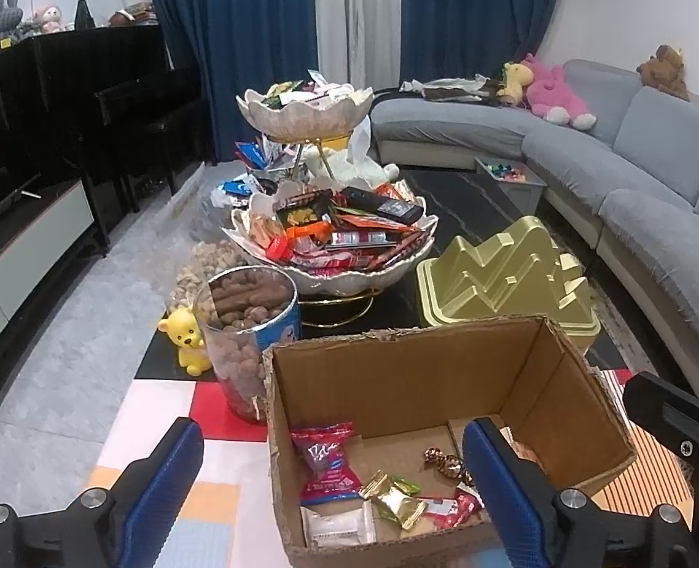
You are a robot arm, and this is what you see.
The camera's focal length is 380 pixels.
Need depth of the white wrapped bar at x=338, y=527 from the camera.
about 25.4 cm
Need depth of the gold candy at x=399, y=502 from the camera.
about 28.1 cm
Need depth of the cardboard box at x=436, y=370 from the camera.
about 30.3 cm
